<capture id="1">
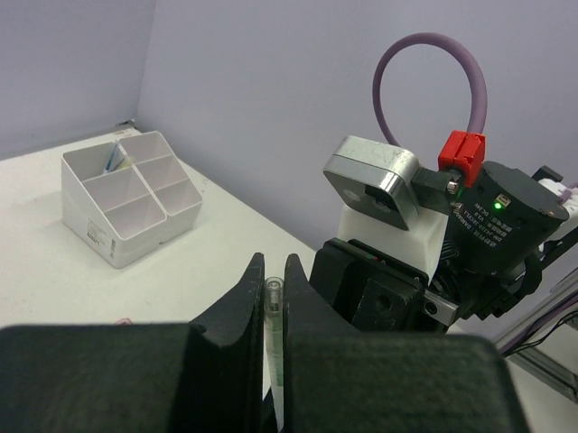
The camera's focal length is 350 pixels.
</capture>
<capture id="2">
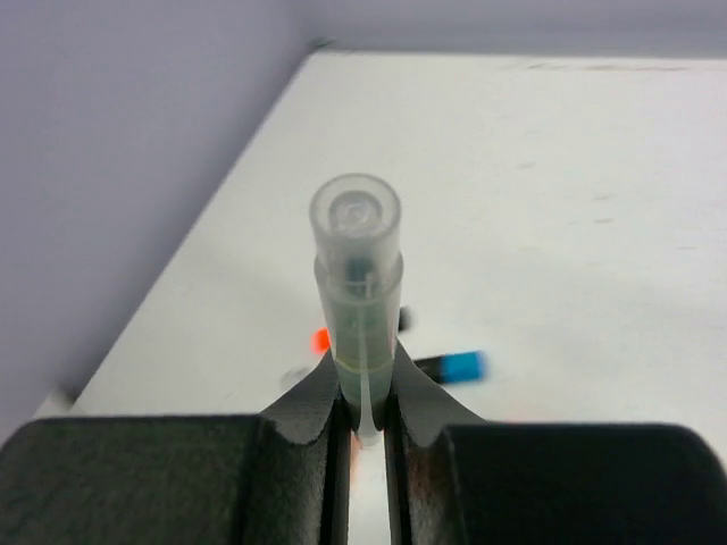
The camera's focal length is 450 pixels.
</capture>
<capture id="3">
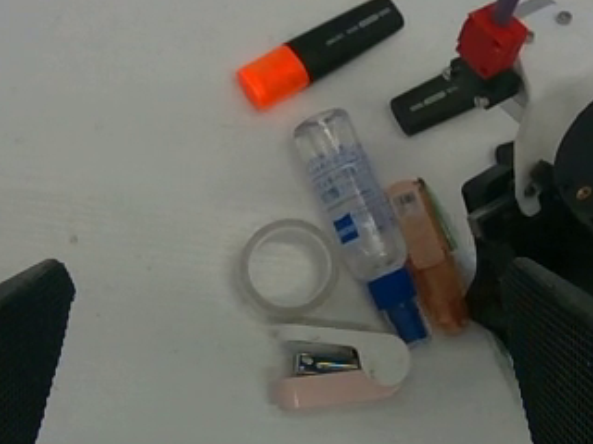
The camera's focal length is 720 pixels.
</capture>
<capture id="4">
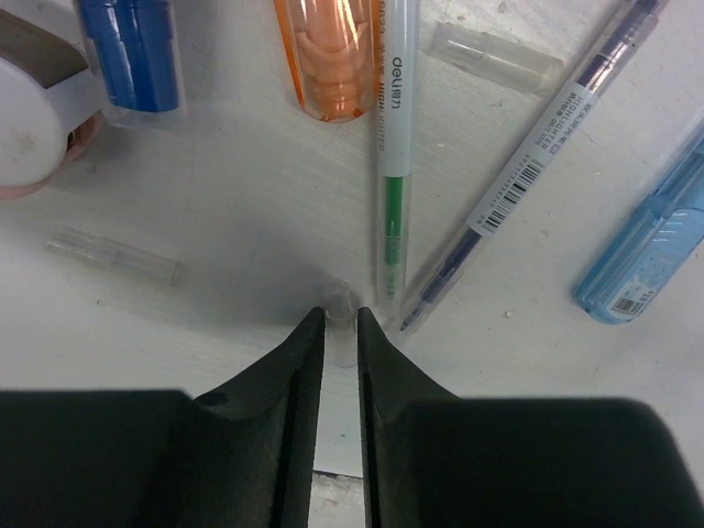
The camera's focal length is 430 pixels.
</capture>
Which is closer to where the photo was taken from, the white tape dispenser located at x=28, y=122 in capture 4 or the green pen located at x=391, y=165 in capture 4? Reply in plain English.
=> Weighing the white tape dispenser located at x=28, y=122 in capture 4 against the green pen located at x=391, y=165 in capture 4 for camera distance, the nearer is the white tape dispenser.
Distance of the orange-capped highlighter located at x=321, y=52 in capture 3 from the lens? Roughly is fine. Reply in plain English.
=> The orange-capped highlighter located at x=321, y=52 in capture 3 has a depth from the camera of 397 millimeters.
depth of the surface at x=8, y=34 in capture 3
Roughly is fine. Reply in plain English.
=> The distance from the camera to the surface at x=8, y=34 in capture 3 is 384 millimeters.
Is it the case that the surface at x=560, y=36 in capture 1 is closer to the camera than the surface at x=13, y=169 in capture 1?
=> yes
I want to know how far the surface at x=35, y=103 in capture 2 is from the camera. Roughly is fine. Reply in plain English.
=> The distance from the camera to the surface at x=35, y=103 in capture 2 comes out to 571 millimeters.
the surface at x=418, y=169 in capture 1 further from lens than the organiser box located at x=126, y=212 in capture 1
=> no
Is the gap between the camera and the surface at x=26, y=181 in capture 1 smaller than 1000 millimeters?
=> yes
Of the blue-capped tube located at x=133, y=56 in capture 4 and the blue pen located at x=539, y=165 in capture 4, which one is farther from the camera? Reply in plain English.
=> Out of the blue pen located at x=539, y=165 in capture 4 and the blue-capped tube located at x=133, y=56 in capture 4, the one further from the camera is the blue pen.
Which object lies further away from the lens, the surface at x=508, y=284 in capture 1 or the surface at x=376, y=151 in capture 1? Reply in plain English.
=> Comparing how far the surface at x=508, y=284 in capture 1 and the surface at x=376, y=151 in capture 1 are from the camera, the farther is the surface at x=508, y=284 in capture 1.
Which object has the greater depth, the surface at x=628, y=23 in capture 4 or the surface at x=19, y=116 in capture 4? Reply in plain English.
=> Of the surface at x=628, y=23 in capture 4 and the surface at x=19, y=116 in capture 4, the camera is farther from the surface at x=628, y=23 in capture 4.
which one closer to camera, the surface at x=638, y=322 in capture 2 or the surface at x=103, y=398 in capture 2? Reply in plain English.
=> Out of the surface at x=638, y=322 in capture 2 and the surface at x=103, y=398 in capture 2, closest to the camera is the surface at x=638, y=322 in capture 2.
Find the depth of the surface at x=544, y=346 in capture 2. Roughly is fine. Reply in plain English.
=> The photo places the surface at x=544, y=346 in capture 2 at a depth of 392 millimeters.
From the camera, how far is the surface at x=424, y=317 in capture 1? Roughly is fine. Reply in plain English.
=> The estimated depth of the surface at x=424, y=317 in capture 1 from the camera is 177 millimeters.
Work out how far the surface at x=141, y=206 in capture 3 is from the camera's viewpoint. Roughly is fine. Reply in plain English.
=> Relative to the camera, the surface at x=141, y=206 in capture 3 sits at a depth of 377 millimeters.
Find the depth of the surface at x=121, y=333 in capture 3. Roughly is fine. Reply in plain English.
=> The range from the camera to the surface at x=121, y=333 in capture 3 is 362 millimeters.
